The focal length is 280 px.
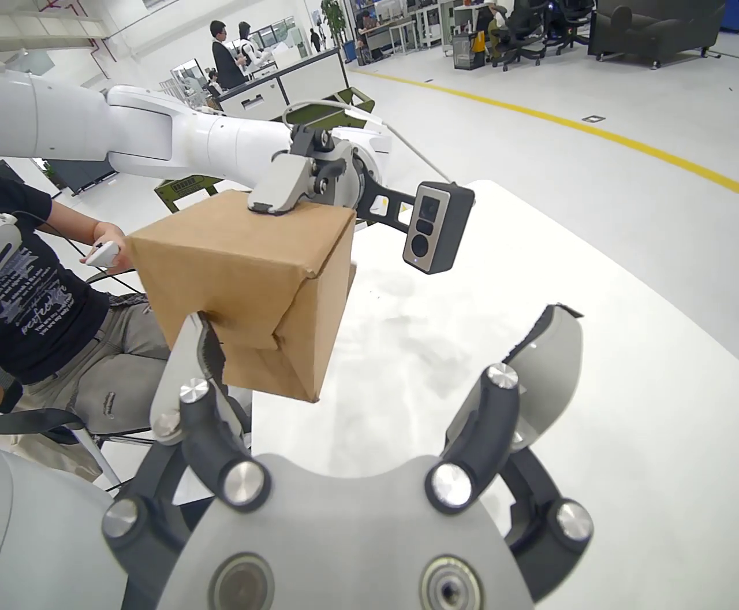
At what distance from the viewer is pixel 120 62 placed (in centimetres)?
430.8

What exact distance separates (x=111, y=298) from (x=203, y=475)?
0.929m

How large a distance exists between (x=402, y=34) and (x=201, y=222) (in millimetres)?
5869

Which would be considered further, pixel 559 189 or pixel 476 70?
pixel 476 70

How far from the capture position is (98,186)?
3.701 metres

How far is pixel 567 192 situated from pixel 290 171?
1.715m

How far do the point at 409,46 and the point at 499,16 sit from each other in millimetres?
2199

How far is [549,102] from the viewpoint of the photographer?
2.039 metres

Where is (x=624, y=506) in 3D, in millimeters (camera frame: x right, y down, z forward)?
(253, 199, 223)

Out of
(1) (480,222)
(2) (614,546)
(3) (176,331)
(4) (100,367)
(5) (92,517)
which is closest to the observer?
(3) (176,331)

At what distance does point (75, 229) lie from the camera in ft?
2.081

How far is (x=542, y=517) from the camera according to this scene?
64 mm

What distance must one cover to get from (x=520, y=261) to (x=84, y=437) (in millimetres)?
1016

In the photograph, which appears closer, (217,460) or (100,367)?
(217,460)

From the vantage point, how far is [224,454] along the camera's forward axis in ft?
0.206

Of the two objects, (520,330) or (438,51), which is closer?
(520,330)

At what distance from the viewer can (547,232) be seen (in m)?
0.464

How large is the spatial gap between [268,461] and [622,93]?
309.3cm

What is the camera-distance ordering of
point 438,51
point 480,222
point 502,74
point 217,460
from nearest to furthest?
1. point 217,460
2. point 480,222
3. point 502,74
4. point 438,51

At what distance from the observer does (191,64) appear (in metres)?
4.206

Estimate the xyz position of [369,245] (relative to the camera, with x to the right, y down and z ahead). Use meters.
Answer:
(0.029, -0.102, 0.608)

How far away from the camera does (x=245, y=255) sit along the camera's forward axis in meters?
0.110

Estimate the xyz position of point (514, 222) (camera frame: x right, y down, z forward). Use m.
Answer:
(0.300, -0.133, 0.507)
